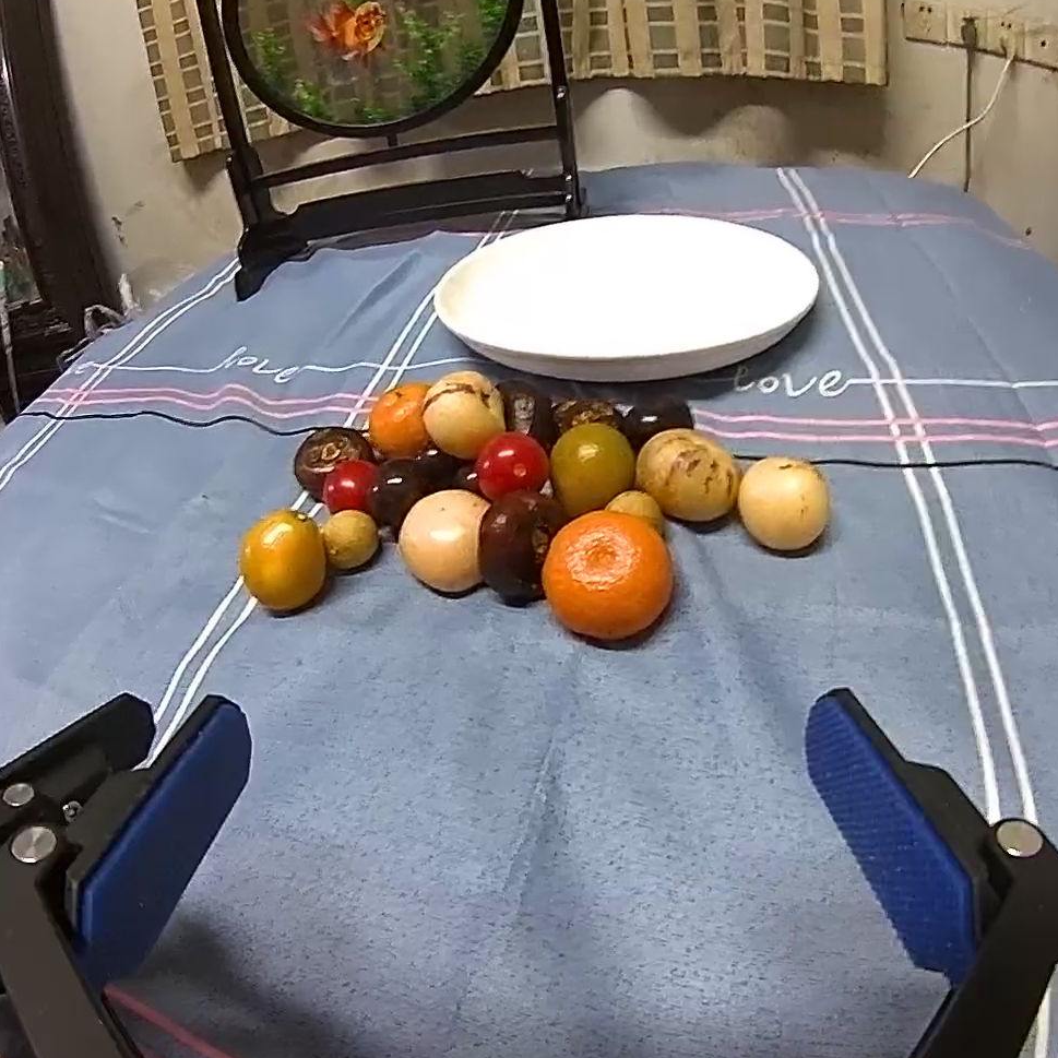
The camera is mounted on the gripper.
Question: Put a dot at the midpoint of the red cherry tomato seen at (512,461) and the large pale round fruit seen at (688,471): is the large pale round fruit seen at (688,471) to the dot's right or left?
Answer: right

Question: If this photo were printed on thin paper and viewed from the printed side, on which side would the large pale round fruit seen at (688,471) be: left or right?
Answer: right

